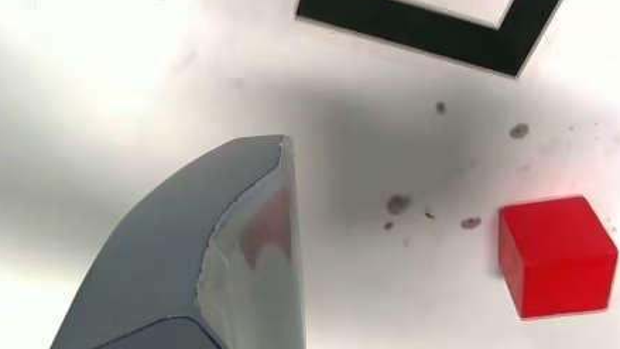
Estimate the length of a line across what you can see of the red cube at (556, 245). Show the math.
True size ≈ 5.3 cm
Opposite edges: (552, 200), (564, 312)
Size in the image = √((564 − 552)² + (312 − 200)²) = 113 px
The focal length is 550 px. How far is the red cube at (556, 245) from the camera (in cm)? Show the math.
Depth = focal length × true size ÷ size in the image = 550 × 5.3 ÷ 113 = 25.8 cm
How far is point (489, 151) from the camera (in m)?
0.252
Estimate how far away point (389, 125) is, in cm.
24.5
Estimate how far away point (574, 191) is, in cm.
26.3
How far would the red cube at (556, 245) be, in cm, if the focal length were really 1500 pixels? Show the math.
Depth = focal length × true size ÷ size in the image = 1500 × 5.3 ÷ 113 = 70.4 cm
